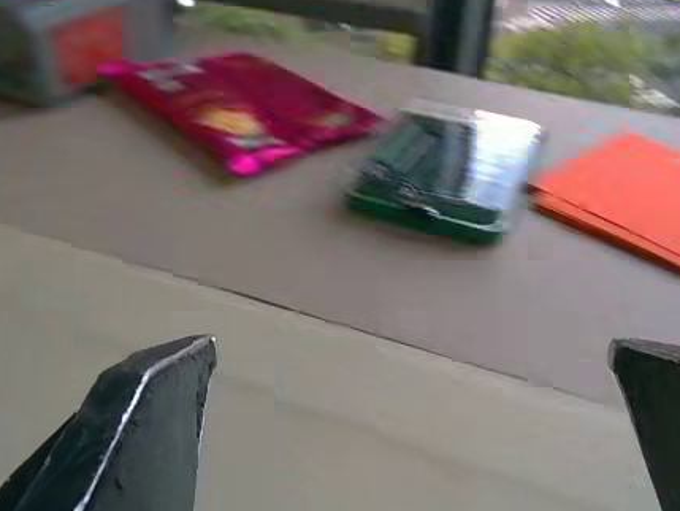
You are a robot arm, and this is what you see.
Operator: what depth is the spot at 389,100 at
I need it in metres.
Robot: 0.49 m
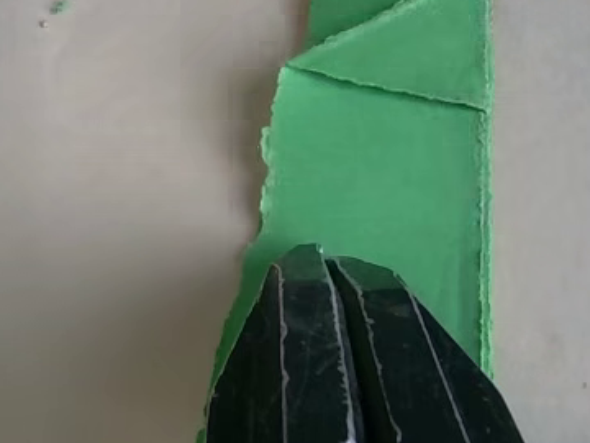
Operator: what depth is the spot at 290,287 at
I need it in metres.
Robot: 0.08 m
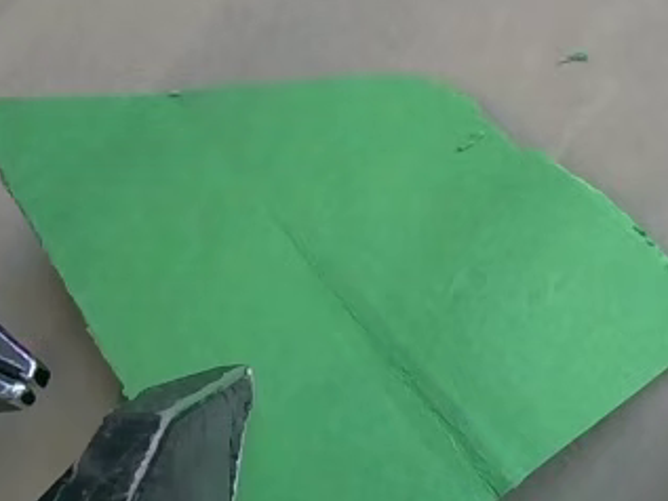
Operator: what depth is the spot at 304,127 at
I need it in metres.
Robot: 0.15 m
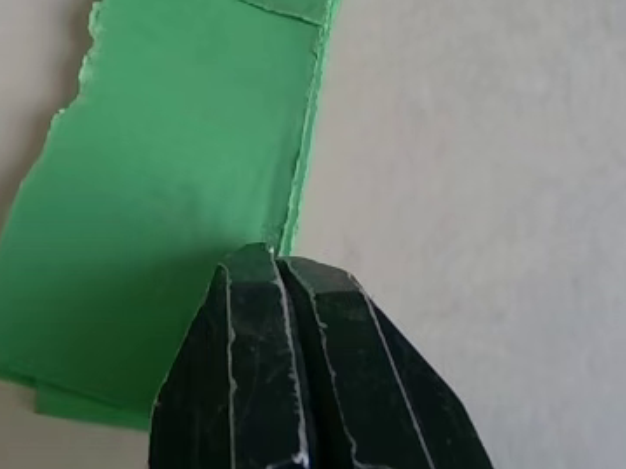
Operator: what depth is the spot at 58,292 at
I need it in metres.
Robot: 0.10 m
